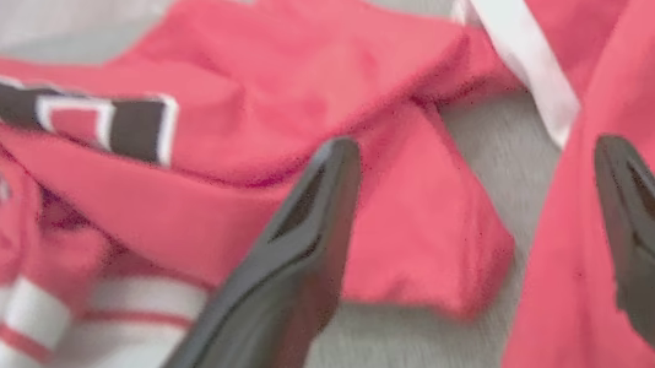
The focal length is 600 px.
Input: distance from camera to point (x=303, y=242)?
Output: 8.5 centimetres
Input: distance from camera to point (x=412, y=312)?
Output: 18.6 centimetres
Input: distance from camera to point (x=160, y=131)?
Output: 19.5 centimetres
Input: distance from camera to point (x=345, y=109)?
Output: 19.9 centimetres
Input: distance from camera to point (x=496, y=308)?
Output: 17.9 centimetres
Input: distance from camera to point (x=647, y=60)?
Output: 16.3 centimetres
